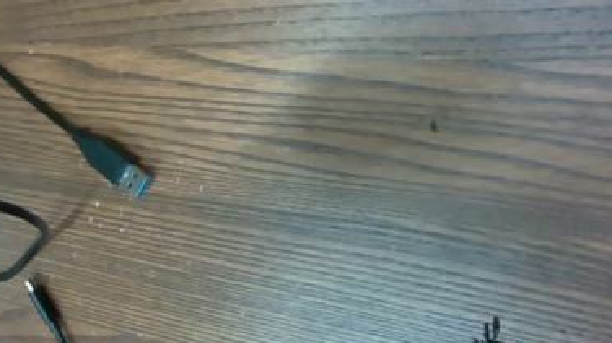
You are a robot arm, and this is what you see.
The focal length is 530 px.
What's the depth of point (305, 23) in this frame?
A) 398 millimeters
B) 226 millimeters
Answer: B) 226 millimeters
Let me check the distance from point (214, 205) to point (119, 272).
A) 48 millimeters
B) 75 millimeters
Answer: B) 75 millimeters
Determine whether point (577, 10) is positioned at a distance of less than 500 millimeters from the camera.
A) Yes
B) No
Answer: A) Yes
Is distance camera to point (214, 205) smaller than 170 millimeters?
A) No
B) Yes
Answer: A) No
Please report the distance between the lens and point (119, 272).
A) 284 millimeters
B) 199 millimeters
C) 140 millimeters
Answer: A) 284 millimeters
Of point (531, 5) and point (218, 291), which one is farther from the camera?
A) point (218, 291)
B) point (531, 5)
Answer: A) point (218, 291)
